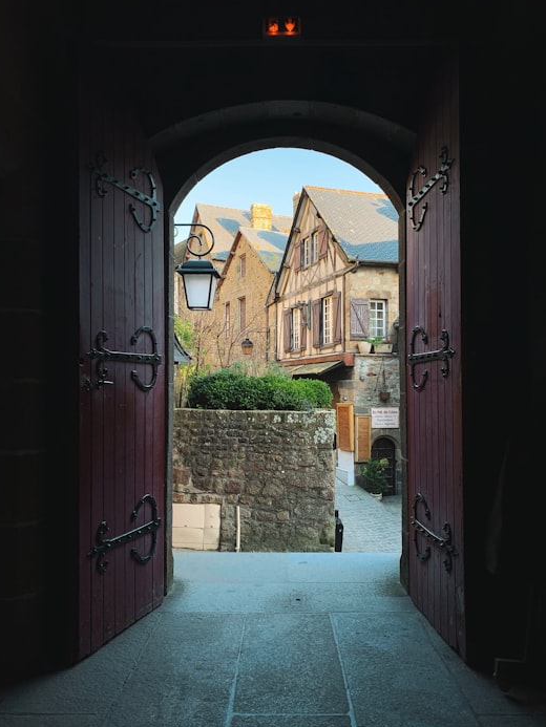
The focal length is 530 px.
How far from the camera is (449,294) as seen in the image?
2.65 meters

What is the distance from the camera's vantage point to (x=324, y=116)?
137 inches

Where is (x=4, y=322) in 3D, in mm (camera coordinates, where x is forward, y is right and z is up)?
(2435, -1232, 188)

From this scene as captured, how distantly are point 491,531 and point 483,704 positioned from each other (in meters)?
0.68

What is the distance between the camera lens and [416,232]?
3230 mm

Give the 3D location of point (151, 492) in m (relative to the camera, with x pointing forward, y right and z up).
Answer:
(3.12, -0.72, -0.76)

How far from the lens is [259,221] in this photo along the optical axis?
75.1ft

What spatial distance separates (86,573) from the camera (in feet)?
8.27

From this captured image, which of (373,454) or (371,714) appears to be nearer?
(371,714)

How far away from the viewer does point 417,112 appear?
129 inches

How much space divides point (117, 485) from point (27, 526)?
18.7 inches

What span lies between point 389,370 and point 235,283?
8970 mm

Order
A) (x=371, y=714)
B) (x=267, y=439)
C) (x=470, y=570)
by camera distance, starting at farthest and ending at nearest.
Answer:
(x=267, y=439)
(x=470, y=570)
(x=371, y=714)

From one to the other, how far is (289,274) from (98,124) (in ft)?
50.8

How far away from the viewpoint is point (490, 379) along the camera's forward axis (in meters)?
2.52

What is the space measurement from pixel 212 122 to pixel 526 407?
2.53m

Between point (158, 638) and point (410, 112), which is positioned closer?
point (158, 638)

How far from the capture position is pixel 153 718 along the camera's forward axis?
2045 millimetres

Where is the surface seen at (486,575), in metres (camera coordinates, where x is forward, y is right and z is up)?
(2.43, 0.98, -0.98)

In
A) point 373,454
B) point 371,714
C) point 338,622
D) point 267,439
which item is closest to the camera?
point 371,714

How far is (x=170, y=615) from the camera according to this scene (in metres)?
3.02

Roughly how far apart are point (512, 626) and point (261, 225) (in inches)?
857
